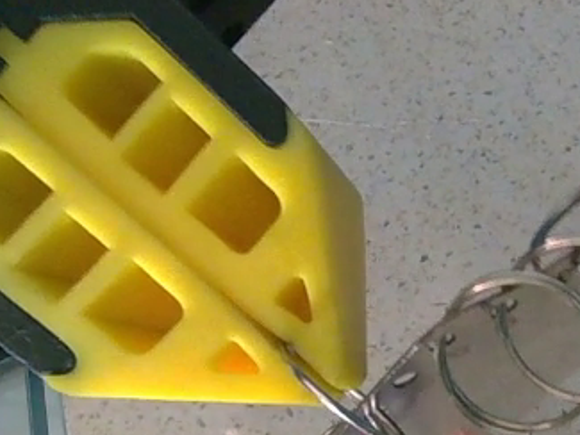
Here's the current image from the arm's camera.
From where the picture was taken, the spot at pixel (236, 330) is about 0.096 m away.
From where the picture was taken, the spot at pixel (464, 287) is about 0.304 m away.
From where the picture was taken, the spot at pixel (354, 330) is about 0.101 m away.
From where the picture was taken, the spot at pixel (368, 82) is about 0.387 m away.
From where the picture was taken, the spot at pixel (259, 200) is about 0.103 m away.
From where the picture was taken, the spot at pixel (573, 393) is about 0.259 m away.
